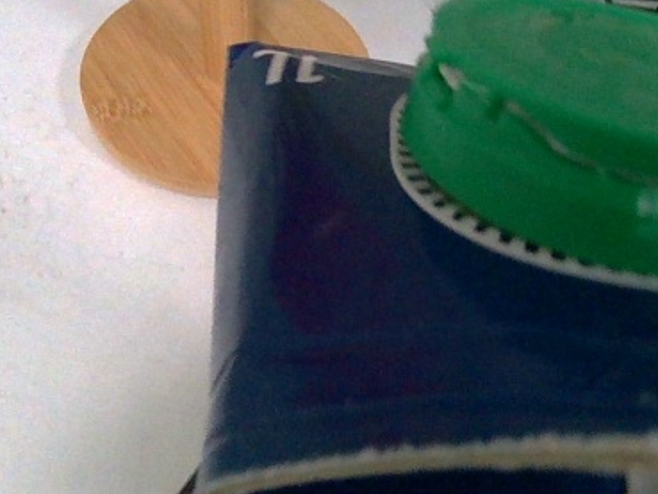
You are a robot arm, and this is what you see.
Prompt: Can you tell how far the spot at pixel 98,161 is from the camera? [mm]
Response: 292 millimeters

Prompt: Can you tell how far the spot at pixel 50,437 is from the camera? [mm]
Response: 233 millimeters

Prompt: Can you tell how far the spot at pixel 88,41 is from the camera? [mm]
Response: 306 millimeters

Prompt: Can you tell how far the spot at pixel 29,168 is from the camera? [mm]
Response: 287 millimeters

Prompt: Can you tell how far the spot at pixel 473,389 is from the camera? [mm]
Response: 61 millimeters

